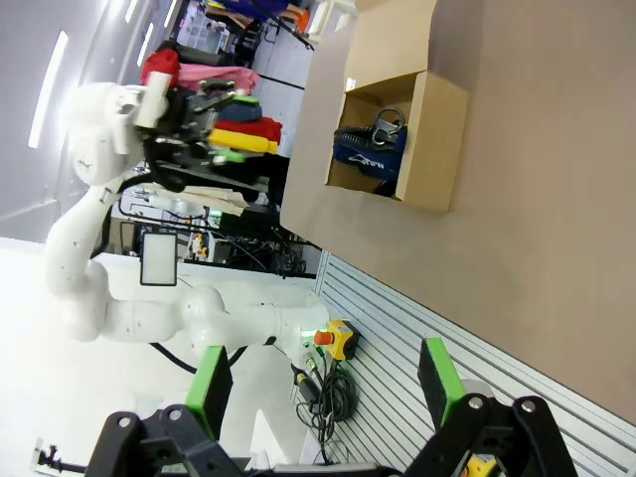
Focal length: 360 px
Q1. Measure the spot at pixel (497, 30) to the spot at pixel (499, 205), straight line. (in inches) Use a full sentence.
A1. Measured in 3D, the distance from the spot at pixel (497, 30) to the spot at pixel (499, 205) is 10.2 inches.

Q2. What's the distance to the spot at pixel (75, 37) from the camera position in inches? Use a full sentence.
A2. In this image, the depth of the spot at pixel (75, 37) is roughly 102.1 inches.

Q3. Calculate the distance from the spot at pixel (584, 221) to the spot at pixel (397, 362). (in inches) Use a full sentence.
A3. Between the spot at pixel (584, 221) and the spot at pixel (397, 362), the distance is 20.8 inches.

Q4. i need the depth for the spot at pixel (499, 205)
(in inches) Use a full sentence.
A4. The spot at pixel (499, 205) is at a depth of 15.9 inches.

Q5. how far away is the spot at pixel (34, 376) from the camera in this shot
(in inches) Use a full sentence.
A5. The distance between the camera and the spot at pixel (34, 376) comes out to 42.0 inches.

Q6. Would you say the spot at pixel (497, 30) sits under 39 inches away from the camera?
A6. yes

Q7. how far away is the spot at pixel (34, 376) from the spot at pixel (335, 178)
(in inches) Reply in plain English.
A7. Straight-line distance, the spot at pixel (335, 178) to the spot at pixel (34, 376): 55.8 inches.

